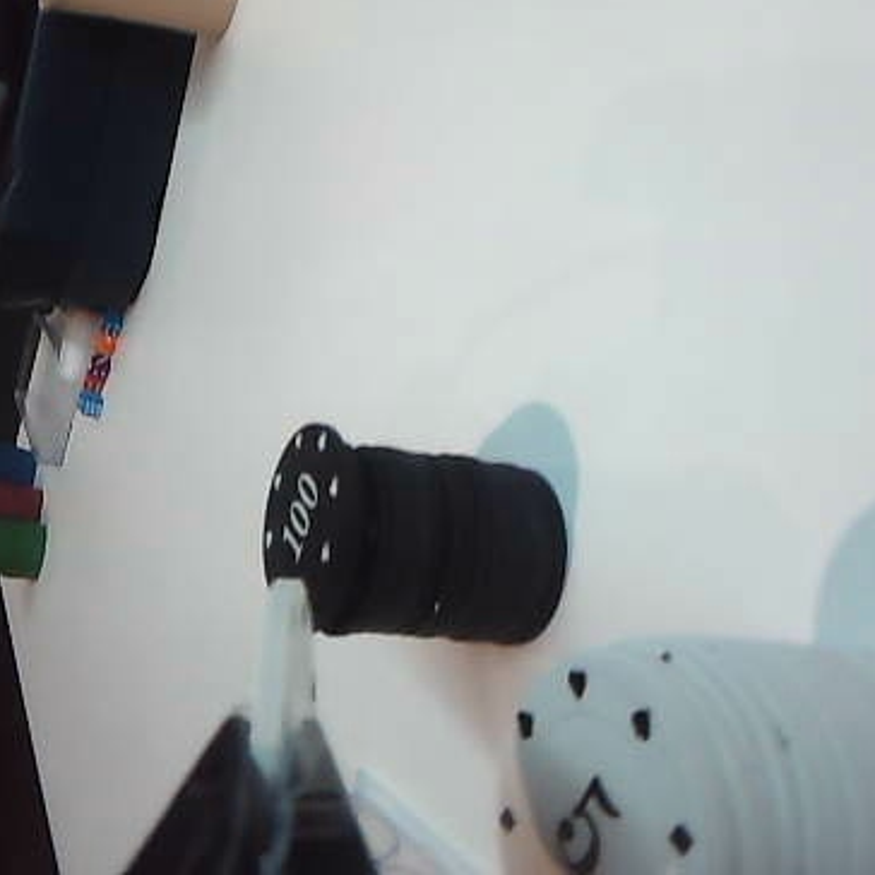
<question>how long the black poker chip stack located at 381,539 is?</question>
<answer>approximately 2.4 in</answer>
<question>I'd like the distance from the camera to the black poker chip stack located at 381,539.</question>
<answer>approximately 8.2 in</answer>
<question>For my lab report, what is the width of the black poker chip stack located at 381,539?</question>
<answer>approximately 1.4 in</answer>
